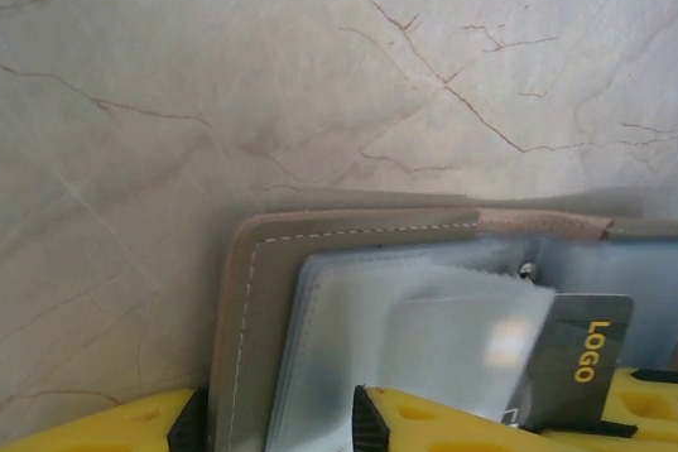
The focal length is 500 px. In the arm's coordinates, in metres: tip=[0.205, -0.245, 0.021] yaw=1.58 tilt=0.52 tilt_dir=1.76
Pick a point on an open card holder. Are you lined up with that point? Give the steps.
Open card holder: at (259, 301)
Spot straight below the gripper: (273, 404)
Error right in the picture ≈ -0.002 m
Error up in the picture ≈ 0.022 m
Picture right, in the arm's axes = (cos(yaw), sin(yaw)) = (cos(1.58), sin(1.58)) = (-0.009, 1.000)
Picture up, in the arm's axes = (-sin(yaw), cos(yaw)) = (-1.000, -0.009)
Move = error right · picture right + error up · picture up = -0.002 · (-0.009, 1.000) + 0.022 · (-1.000, -0.009) = (-0.022, -0.002) m
Goal = tip + move = (0.205, -0.245) + (-0.022, -0.002) = (0.183, -0.247) m
Distance to move = √((-0.022)² + (-0.002)²) = 0.022 m
Lined up (within 0.02 m)? 0.022 ≥ 0.02, so no
